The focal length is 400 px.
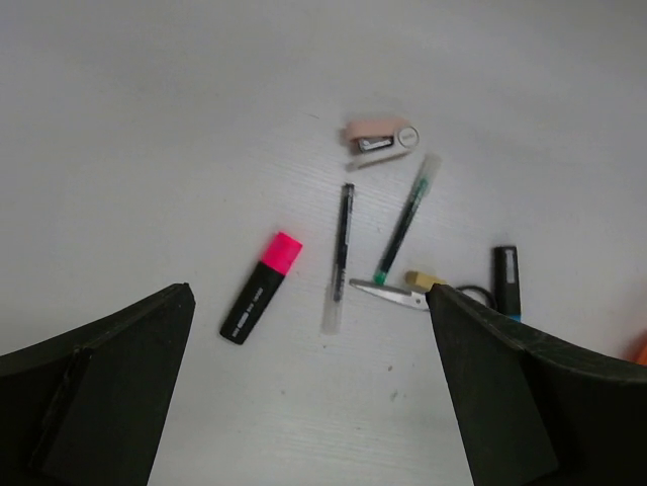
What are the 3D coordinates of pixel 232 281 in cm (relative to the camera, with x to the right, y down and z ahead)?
(-8.4, 3.0, 35.3)

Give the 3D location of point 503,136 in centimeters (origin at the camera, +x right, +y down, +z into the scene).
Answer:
(18.9, -12.0, 41.9)

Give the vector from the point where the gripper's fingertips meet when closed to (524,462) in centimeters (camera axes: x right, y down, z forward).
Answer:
(4.7, 2.8, -6.7)

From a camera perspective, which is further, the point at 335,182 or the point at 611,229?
the point at 611,229

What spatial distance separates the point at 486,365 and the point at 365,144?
29.2 centimetres

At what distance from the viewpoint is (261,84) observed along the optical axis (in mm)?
360

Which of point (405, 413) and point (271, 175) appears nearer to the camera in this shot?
point (271, 175)

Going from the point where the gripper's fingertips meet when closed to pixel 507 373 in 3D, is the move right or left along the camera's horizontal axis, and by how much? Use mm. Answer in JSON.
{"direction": "right", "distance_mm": 47}

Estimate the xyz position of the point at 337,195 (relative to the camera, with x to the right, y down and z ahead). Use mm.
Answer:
(10, -50, 376)

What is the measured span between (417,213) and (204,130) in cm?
21.5

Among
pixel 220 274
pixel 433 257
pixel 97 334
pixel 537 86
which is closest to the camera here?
pixel 97 334

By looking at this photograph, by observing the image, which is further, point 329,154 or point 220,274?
point 329,154

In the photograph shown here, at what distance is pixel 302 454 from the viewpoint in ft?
1.203

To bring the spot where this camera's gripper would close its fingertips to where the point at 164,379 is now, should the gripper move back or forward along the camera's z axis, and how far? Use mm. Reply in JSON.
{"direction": "back", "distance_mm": 26}

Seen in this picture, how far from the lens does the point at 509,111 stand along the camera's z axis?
421mm

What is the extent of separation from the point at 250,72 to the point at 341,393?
1.015ft

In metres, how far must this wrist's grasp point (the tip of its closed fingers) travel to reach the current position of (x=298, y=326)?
0.225

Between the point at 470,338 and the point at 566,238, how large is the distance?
1.310 feet

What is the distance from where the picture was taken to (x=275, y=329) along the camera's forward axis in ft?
1.186

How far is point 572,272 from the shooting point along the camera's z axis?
44.0 centimetres

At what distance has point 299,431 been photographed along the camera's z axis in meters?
0.366

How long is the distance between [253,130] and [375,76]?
0.133 metres

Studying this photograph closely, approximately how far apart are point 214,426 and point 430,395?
21.0 cm

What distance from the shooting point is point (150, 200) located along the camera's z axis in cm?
33.7

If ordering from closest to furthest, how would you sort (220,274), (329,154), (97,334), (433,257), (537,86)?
(97,334), (220,274), (329,154), (433,257), (537,86)

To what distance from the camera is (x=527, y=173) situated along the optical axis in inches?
16.76

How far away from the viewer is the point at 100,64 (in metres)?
0.328
